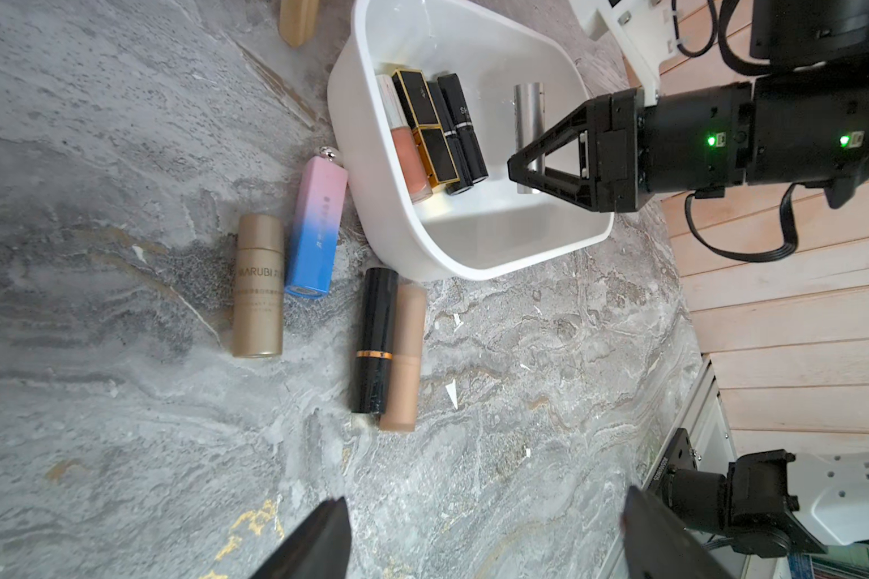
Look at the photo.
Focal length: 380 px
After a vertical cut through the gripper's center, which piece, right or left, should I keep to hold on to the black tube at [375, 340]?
left

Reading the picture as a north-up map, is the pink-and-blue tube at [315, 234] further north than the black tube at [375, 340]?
yes

